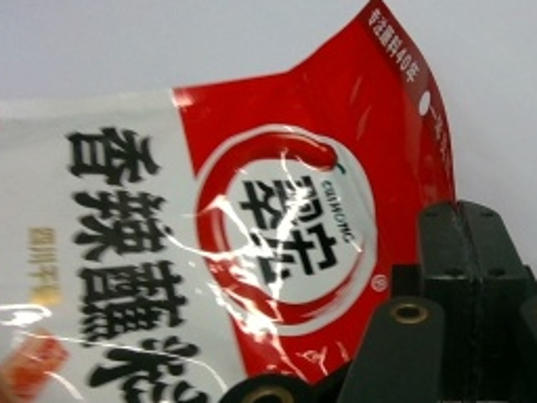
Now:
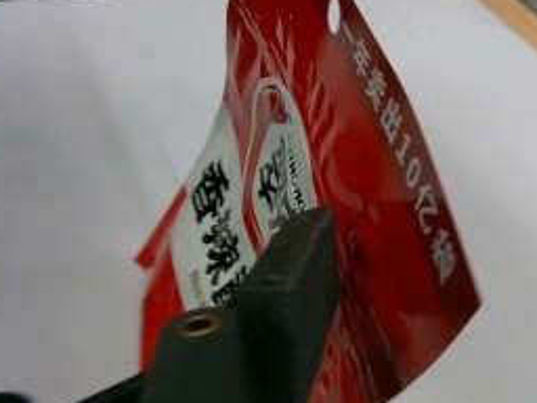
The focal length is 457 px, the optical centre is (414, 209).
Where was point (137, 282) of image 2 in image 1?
out of view
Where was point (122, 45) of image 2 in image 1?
out of view
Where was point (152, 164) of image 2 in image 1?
out of view
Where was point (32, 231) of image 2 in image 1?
out of view
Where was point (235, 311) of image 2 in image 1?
on the gripper
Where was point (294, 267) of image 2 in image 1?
on the gripper
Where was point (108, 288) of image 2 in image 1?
out of view
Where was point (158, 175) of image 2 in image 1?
out of view
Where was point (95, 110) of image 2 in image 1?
out of view
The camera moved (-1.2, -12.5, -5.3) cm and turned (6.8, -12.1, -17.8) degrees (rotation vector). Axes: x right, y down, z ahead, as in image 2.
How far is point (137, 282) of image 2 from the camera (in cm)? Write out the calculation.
Match in image 1: out of view, so can't triangulate
Depth by eye ≈ 26.0 cm
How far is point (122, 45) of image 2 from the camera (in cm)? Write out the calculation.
Match in image 1: out of view, so can't triangulate
Depth by eye ≈ 38.0 cm
